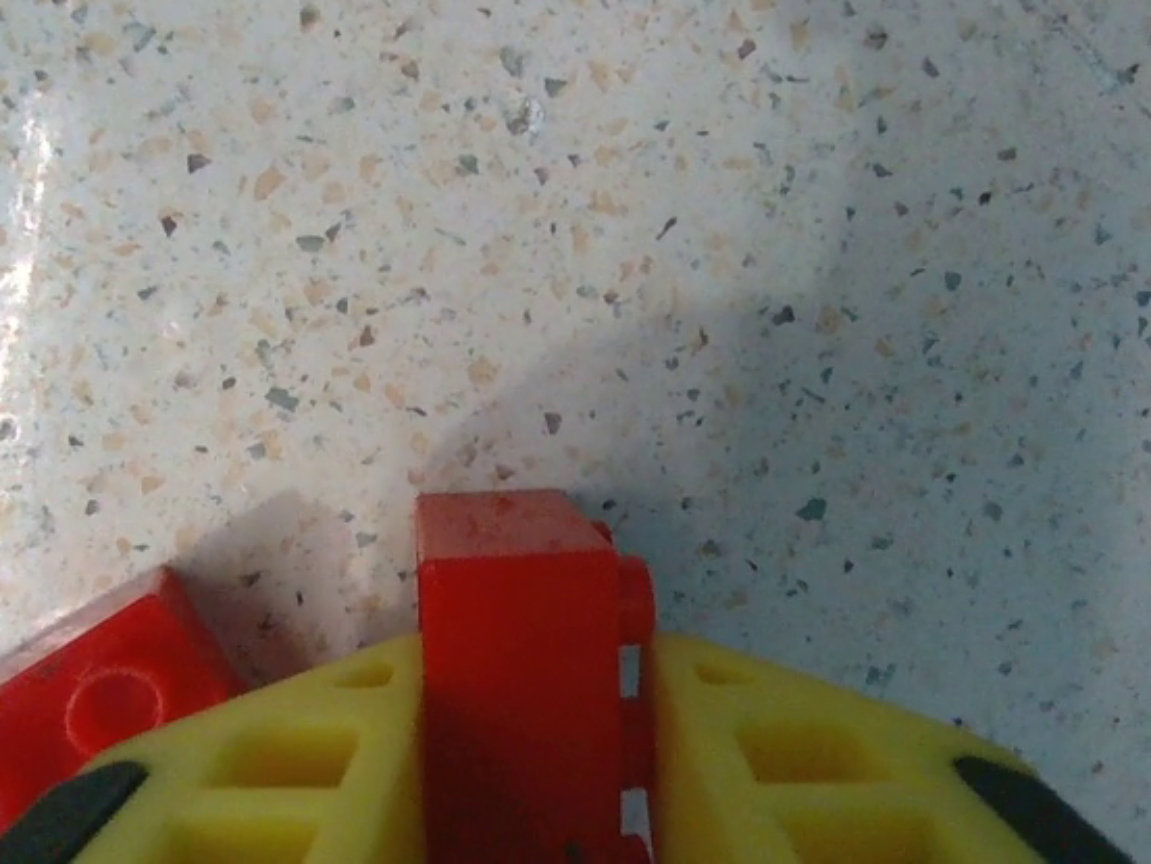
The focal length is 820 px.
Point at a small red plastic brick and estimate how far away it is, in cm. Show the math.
Location: (533, 604)
Endpoints: (424, 680), (618, 675)
Apparent span = √((618 - 424)² + (680 - 675)²) = 194 px
Real span ≈ 1.9 cm
Depth = focal length · real span / apparent span = 820 · 1.9 / 194 = 8.0 cm
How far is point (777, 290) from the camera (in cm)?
11.1
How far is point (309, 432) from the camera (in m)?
0.102
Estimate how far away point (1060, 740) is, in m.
0.122
